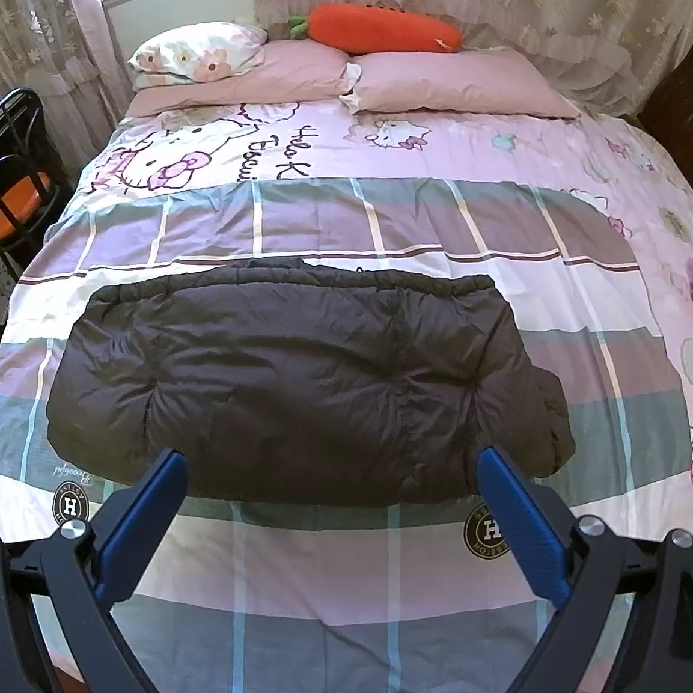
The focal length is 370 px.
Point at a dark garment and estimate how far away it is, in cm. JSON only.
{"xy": [298, 382], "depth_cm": 36.1}
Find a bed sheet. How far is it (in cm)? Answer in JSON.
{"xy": [265, 618], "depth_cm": 37.1}
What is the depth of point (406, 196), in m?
0.643
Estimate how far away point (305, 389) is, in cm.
36.0
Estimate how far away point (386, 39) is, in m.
0.797
